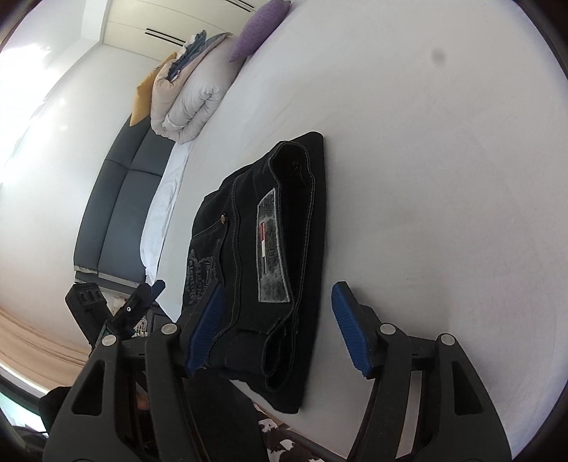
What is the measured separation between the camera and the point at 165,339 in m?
0.066

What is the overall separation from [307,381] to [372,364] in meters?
0.094

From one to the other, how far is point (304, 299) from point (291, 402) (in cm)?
8.1

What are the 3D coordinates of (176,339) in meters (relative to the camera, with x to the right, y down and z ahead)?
(-0.039, 0.039, 0.070)

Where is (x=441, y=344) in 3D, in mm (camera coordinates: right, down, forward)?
(64, 43, 60)

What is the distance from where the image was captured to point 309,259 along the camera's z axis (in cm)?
15.8

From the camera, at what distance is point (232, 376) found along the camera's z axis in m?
0.148

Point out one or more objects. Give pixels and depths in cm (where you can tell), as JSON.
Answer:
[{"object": "grey headboard", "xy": [117, 199], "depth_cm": 160.3}, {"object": "jeans", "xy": [284, 178]}]

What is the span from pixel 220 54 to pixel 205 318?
1230 millimetres

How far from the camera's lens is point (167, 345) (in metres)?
0.064

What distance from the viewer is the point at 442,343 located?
0.060 metres

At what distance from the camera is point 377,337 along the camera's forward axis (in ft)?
0.238

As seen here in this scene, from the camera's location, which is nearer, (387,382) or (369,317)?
(387,382)

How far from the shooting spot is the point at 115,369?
49mm

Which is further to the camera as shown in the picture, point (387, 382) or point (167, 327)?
point (167, 327)

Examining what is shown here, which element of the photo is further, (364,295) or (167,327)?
(364,295)

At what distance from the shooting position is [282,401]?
4.99 inches

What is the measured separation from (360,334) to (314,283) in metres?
0.078
